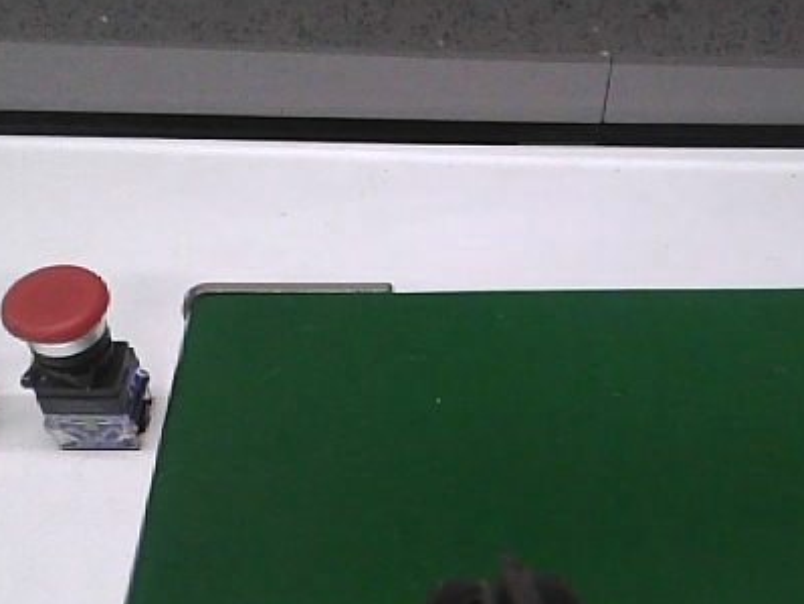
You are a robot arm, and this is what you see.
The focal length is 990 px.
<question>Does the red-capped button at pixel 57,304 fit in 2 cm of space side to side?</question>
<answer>No</answer>
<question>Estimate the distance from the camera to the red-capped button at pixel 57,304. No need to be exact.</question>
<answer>Around 37 cm.</answer>
